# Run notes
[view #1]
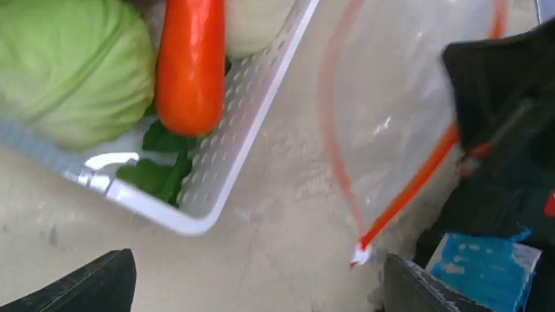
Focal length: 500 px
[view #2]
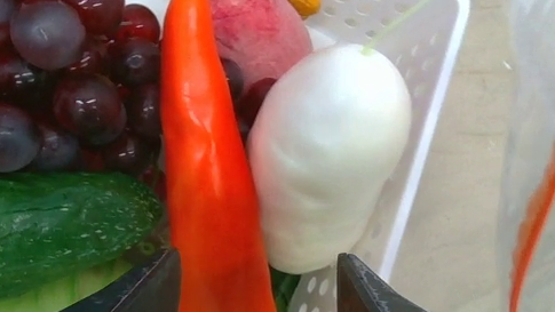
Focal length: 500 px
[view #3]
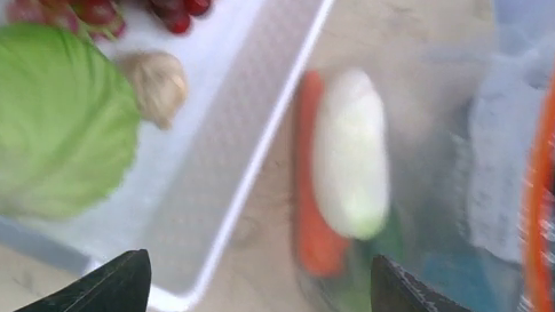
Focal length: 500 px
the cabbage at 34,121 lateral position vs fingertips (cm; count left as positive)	10.5
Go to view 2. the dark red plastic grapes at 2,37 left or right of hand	left
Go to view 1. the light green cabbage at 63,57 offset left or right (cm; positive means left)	10.5
